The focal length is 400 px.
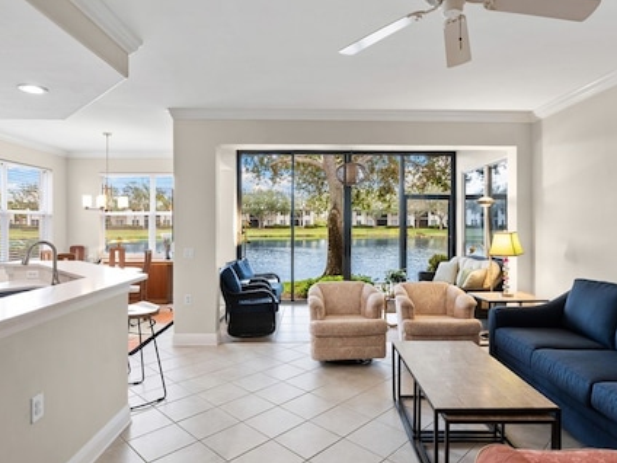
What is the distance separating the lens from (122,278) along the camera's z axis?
2830mm

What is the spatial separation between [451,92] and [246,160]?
3.49 meters

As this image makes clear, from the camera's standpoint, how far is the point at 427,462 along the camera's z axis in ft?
7.59

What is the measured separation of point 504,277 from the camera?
4789 millimetres

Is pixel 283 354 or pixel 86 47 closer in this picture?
pixel 86 47

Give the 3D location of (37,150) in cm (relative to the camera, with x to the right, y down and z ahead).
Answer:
(-445, -133, 678)

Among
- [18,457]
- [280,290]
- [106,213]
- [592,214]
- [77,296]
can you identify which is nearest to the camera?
[18,457]

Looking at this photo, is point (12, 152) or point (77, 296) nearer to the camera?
point (77, 296)

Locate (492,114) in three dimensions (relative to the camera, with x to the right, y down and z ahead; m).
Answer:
(2.27, -1.44, 4.80)

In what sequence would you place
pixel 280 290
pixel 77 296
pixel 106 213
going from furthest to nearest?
pixel 106 213 → pixel 280 290 → pixel 77 296

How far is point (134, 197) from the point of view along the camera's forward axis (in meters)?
7.61

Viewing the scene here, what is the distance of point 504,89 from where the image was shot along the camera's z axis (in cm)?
394

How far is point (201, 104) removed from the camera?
4.55m

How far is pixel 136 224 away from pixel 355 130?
15.9ft

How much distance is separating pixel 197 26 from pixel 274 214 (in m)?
3.99

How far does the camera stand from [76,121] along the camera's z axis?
535cm

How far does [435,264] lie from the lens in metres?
6.61

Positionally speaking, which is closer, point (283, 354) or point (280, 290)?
point (283, 354)

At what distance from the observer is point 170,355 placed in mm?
4391

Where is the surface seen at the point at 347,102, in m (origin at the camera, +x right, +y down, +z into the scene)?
(0.44, -1.45, 4.46)

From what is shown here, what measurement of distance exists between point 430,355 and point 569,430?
1044mm

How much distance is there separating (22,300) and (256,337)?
326 cm

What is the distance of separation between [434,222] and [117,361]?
528 centimetres
